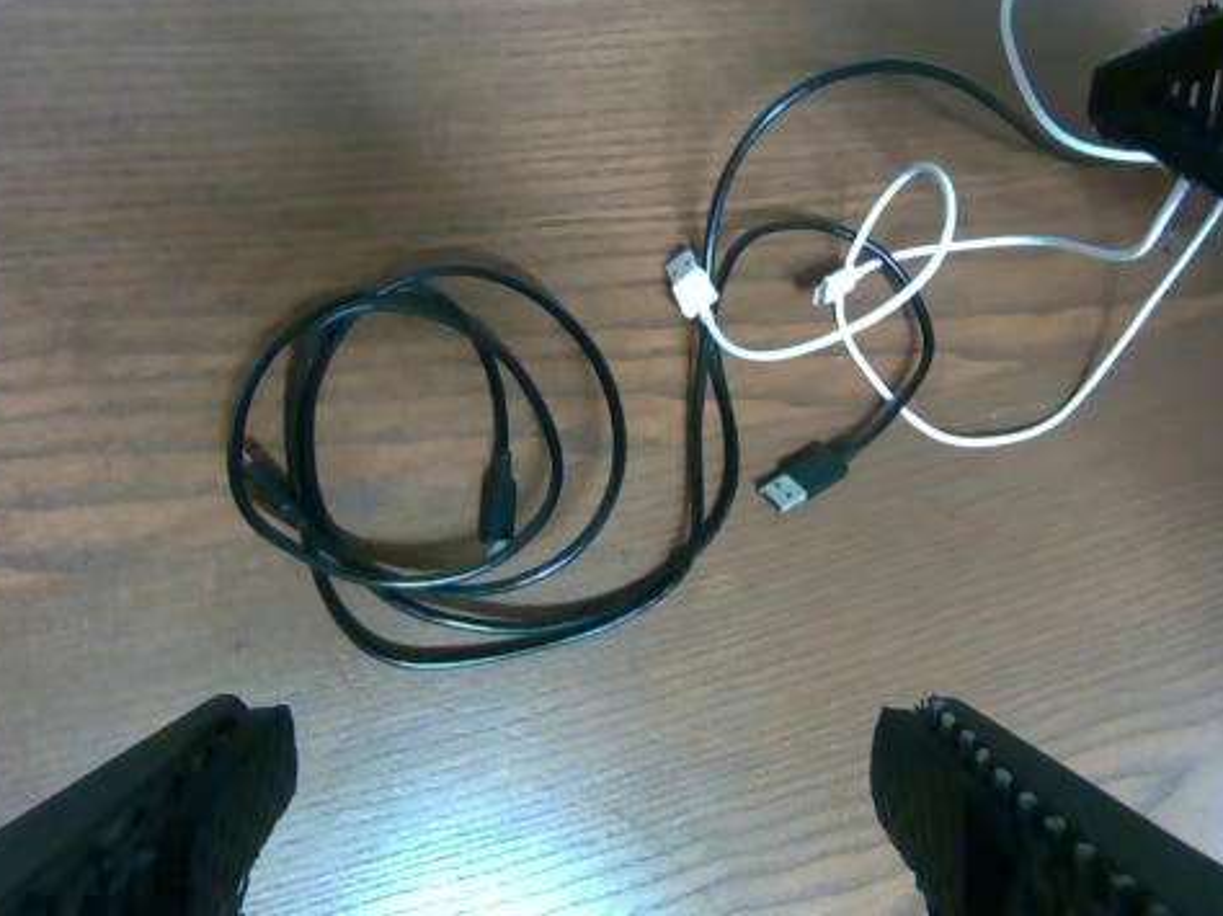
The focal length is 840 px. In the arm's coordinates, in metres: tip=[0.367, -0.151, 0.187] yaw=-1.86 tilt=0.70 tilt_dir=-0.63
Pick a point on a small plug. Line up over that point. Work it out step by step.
Small plug: pixel (808, 473)
Going straight down, the gripper lands at: (427, 665)
Error right in the image ≈ 0.139 m
Error up in the image ≈ 0.072 m
Image right, in the arm's axes = (cos(yaw), sin(yaw)) = (cos(-1.86), sin(-1.86)) = (-0.285, -0.958)
Image up, in the arm's axes = (-sin(yaw), cos(yaw)) = (0.958, -0.285)
Move = error right * image right + error up * image up = 0.139 * (-0.285, -0.958) + 0.072 * (0.958, -0.285) = (0.029, -0.154) m
New position = tip + move = (0.367, -0.151) + (0.029, -0.154) = (0.396, -0.305) m
Length of the move = sqrt(0.029^2 + (-0.154)^2) = 0.157 m
Lined up already (within 0.02 m)? 0.157 >= 0.02, so no
